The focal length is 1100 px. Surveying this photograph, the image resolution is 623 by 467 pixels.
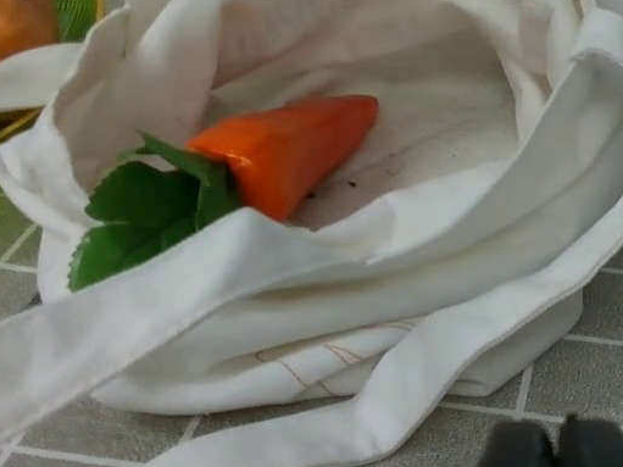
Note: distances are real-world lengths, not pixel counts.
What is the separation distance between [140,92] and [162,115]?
0.010 meters

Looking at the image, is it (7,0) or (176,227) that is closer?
(176,227)

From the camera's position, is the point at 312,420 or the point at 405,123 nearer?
the point at 312,420

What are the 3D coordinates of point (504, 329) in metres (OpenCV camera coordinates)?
(0.054, 0.027, 0.308)

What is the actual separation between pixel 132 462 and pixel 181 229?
0.066 meters

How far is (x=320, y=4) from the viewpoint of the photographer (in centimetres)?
40.7

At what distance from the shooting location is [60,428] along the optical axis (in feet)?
1.097

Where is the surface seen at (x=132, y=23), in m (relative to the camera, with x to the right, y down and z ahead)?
(-0.057, -0.068, 0.370)

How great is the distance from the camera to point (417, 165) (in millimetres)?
419

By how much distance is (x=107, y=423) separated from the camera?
0.334m

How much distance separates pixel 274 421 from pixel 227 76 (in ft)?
0.441

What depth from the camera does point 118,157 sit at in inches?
13.77

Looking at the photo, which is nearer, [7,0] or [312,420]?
[312,420]

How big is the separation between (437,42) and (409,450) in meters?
0.182

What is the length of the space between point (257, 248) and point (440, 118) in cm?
17.9

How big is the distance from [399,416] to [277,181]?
8.9 centimetres

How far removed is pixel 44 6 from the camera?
1.518 ft

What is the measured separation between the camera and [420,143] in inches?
16.93

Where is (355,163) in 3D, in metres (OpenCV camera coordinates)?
(0.017, -0.027, 0.424)

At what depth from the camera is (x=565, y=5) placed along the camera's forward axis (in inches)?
14.49

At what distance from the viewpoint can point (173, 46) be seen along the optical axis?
1.196 ft
